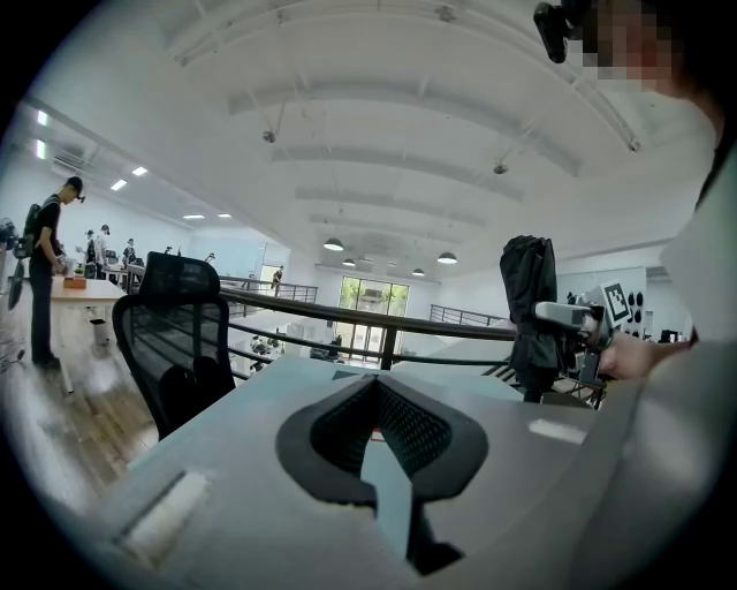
Determine whether the point at x=471, y=172 or the umbrella at pixel x=526, y=301 is closer to the camera. Answer: In the comparison between the point at x=471, y=172 and the umbrella at pixel x=526, y=301, the closer to the camera is the umbrella at pixel x=526, y=301.
Compared with the point at x=303, y=165, is the point at x=219, y=233 farther from the camera? Reply YES or NO. Answer: YES.
Work out how far the umbrella at pixel x=526, y=301 is from the point at x=219, y=233. Answer: Measured point to point, the umbrella at pixel x=526, y=301 and the point at x=219, y=233 are 22.8 feet apart.
